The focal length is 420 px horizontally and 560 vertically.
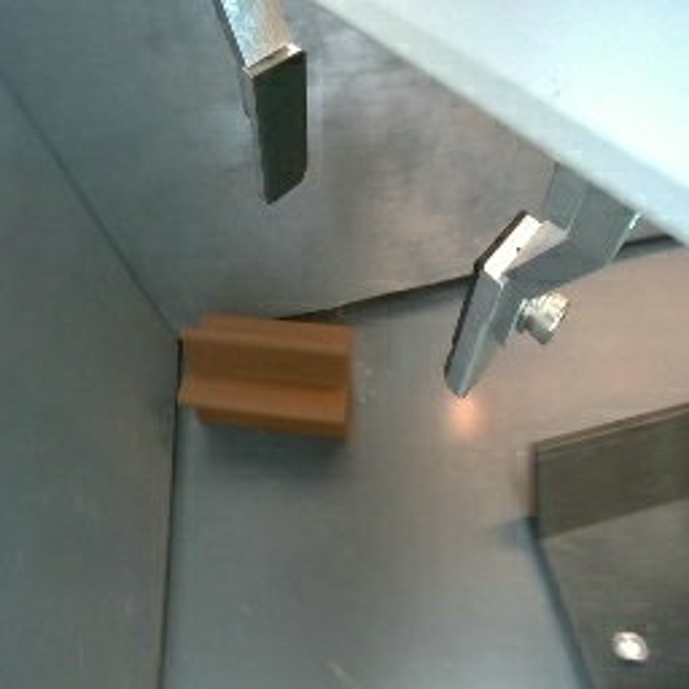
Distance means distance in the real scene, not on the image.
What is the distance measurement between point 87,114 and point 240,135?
0.104 m

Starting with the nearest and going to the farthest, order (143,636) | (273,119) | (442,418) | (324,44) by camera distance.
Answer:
(273,119) < (143,636) < (442,418) < (324,44)

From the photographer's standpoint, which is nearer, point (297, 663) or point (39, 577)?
point (39, 577)

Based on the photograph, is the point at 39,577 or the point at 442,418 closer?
the point at 39,577

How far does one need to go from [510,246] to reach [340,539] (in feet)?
0.559

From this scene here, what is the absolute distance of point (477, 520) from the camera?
0.242 meters

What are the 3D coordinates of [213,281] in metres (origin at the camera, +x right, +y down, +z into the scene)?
(-0.087, -0.035, 0.301)

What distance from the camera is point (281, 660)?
21.4 cm

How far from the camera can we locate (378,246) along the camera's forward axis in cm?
30.9

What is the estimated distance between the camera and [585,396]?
27.7 centimetres

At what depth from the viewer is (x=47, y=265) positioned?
0.808 feet

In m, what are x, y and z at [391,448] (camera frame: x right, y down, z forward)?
(0.035, 0.048, 0.266)

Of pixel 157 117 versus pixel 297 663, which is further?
pixel 157 117

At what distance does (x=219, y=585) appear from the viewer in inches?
9.14

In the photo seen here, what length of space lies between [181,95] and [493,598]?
1.009ft

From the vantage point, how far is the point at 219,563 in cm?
23.8

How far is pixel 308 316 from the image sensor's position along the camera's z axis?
0.314m

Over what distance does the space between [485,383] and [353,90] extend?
179 mm

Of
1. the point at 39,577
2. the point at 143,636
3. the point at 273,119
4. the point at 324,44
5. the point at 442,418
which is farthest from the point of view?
the point at 324,44

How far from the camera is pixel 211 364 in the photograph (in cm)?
25.5

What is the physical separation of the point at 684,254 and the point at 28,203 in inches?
18.53

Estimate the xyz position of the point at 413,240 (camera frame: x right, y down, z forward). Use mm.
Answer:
(57, -59, 311)

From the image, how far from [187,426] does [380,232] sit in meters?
0.169
